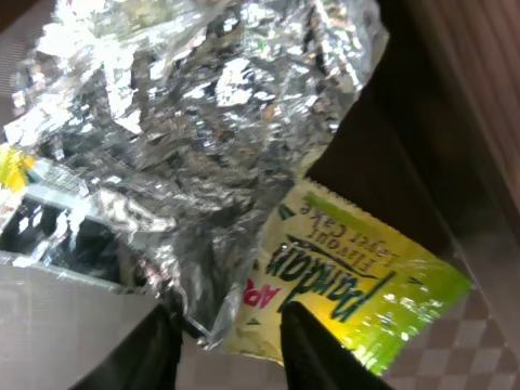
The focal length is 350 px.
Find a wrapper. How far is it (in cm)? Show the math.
Location: (185, 98)
Endpoints: (19, 73), (298, 176)
Size in pixels = sqrt((298 - 19)^2 + (176 - 73)^2) = 297 px
Physical size ≈ 6.4 cm
Depth = focal length * physical size / size in pixels = 350 * 6.4 / 297 = 7.5 cm
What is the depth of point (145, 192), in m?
0.079
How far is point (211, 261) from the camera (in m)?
0.084
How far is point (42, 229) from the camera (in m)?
0.078
